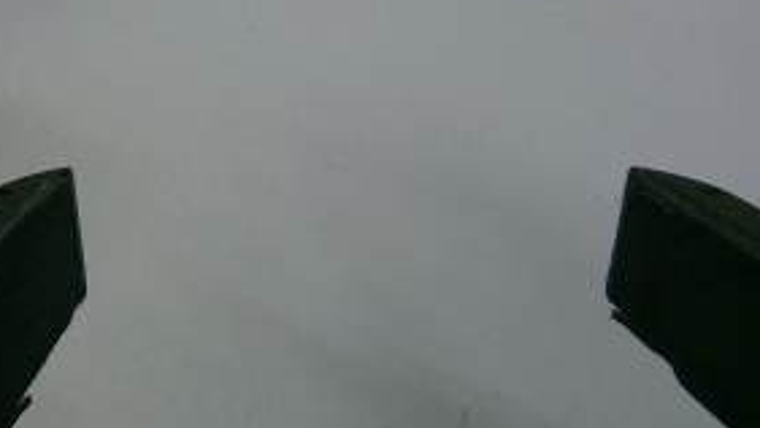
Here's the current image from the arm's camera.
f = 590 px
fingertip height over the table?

51 mm

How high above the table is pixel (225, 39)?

0 mm

